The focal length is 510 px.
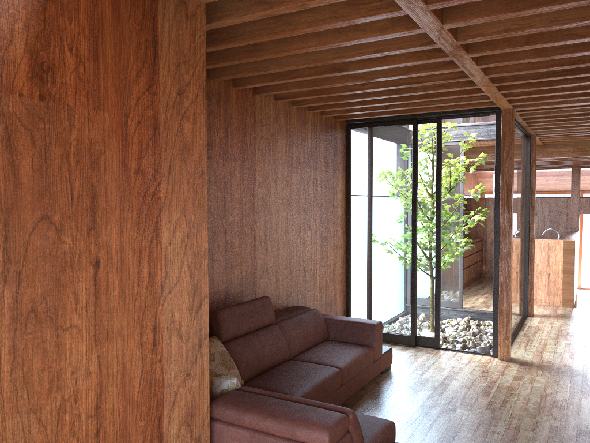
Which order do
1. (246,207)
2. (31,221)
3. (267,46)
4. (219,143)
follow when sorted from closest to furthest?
(31,221), (267,46), (219,143), (246,207)

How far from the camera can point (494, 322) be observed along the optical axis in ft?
15.7

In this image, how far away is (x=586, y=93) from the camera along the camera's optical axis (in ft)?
13.4

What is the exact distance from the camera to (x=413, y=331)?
5.14 m

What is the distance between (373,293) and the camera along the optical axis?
211 inches

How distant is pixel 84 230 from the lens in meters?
1.68

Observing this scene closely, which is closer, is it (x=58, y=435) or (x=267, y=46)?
(x=58, y=435)

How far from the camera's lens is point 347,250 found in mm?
5465

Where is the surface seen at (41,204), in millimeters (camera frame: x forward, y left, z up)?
(1544, 791, 60)

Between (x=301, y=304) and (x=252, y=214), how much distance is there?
1132mm

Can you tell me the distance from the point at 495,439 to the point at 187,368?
81.9 inches

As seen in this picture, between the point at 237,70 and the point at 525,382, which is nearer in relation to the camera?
the point at 237,70

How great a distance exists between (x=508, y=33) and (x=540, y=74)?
112 cm

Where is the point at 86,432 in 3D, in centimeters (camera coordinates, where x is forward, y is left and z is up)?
(170, 72, -69)

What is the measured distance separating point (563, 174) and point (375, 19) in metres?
8.23

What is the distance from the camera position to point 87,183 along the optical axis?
66.3 inches

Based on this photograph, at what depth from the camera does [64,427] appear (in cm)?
163

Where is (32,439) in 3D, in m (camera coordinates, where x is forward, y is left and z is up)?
(1.53, 0.81, -0.64)

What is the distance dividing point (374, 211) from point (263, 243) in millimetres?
1645

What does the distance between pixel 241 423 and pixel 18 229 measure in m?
1.26

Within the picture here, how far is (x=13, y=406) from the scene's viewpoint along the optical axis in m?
1.48

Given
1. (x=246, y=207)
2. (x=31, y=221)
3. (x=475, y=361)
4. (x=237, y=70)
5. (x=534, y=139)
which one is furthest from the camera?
(x=534, y=139)

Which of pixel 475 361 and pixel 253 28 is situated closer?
pixel 253 28
